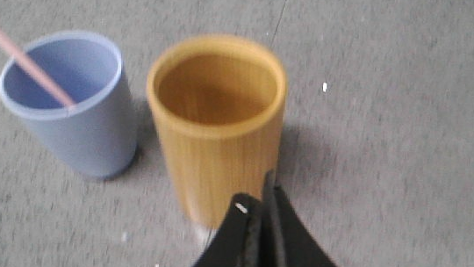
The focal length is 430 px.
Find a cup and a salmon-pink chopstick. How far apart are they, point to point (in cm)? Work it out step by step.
Cup: pixel (91, 134), depth ≈ 29.3 cm
Salmon-pink chopstick: pixel (64, 99), depth ≈ 31.6 cm
Gap in the image plane ≈ 3.7 cm
Depth gap = 31.6 - 29.3 = 2.3 cm
Total distance = sqrt(gap in the image plane^2 + depth gap^2) = sqrt(3.7^2 + 2.3^2) = 4.4 cm
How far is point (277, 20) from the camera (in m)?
0.49
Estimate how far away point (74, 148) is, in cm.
30.2
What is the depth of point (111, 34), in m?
0.47
